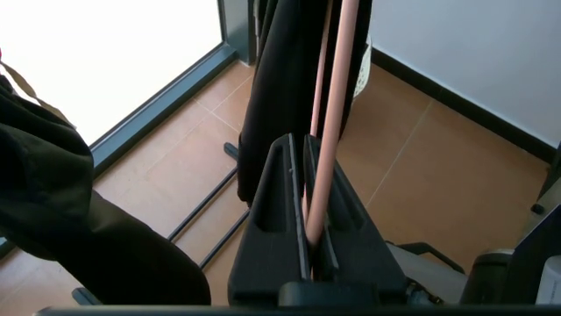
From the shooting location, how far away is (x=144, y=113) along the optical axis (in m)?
1.27

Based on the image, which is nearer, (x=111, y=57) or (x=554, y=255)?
(x=554, y=255)

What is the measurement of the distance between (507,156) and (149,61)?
1740 millimetres

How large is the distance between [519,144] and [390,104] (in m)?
0.63

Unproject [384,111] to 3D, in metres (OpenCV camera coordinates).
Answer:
(0.529, -0.233, 1.417)

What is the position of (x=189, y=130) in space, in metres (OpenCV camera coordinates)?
(-0.400, -0.129, 1.292)

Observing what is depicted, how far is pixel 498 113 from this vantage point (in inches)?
52.10

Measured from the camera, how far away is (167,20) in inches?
48.45

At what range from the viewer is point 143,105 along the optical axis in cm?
130.7

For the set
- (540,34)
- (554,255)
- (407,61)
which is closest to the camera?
(554,255)

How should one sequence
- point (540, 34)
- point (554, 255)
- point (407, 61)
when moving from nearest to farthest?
point (554, 255), point (540, 34), point (407, 61)

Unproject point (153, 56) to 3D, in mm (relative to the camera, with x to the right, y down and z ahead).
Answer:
(-565, -465, 1291)

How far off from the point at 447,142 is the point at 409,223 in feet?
1.57

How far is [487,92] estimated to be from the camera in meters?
1.29

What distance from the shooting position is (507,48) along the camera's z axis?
1.12m

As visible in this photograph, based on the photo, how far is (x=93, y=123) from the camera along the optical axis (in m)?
1.27

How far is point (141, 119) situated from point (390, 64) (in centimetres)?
125.3

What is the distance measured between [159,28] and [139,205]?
29.82 inches

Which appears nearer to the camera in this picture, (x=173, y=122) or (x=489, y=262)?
(x=489, y=262)

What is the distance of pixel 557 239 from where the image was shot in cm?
29.7

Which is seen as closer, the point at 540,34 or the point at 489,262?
the point at 489,262

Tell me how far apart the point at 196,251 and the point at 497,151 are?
4.731 ft

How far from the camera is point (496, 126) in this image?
136.0cm
